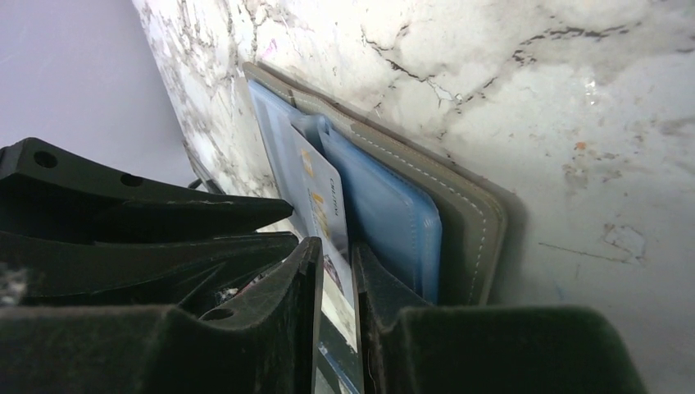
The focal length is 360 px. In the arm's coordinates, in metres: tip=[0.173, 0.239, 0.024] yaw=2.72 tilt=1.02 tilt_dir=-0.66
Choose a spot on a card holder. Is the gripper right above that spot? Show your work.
Card holder: at (392, 209)
Where the gripper would land: (338, 243)
Gap right in the picture ≈ 0.030 m
Gap up in the picture ≈ 0.040 m
Picture right, in the arm's axes = (cos(yaw), sin(yaw)) = (cos(2.72), sin(2.72)) = (-0.912, 0.409)
Picture up, in the arm's axes = (-sin(yaw), cos(yaw)) = (-0.409, -0.912)
Move = gap right * picture right + gap up * picture up = 0.030 * (-0.912, 0.409) + 0.040 * (-0.409, -0.912) = (-0.044, -0.024) m
New position = tip + move = (0.173, 0.239) + (-0.044, -0.024) = (0.129, 0.215) m
Distance to move = sqrt((-0.044)^2 + (-0.024)^2) = 0.050 m
Lined up (within 0.02 m)? 0.050 >= 0.02, so no
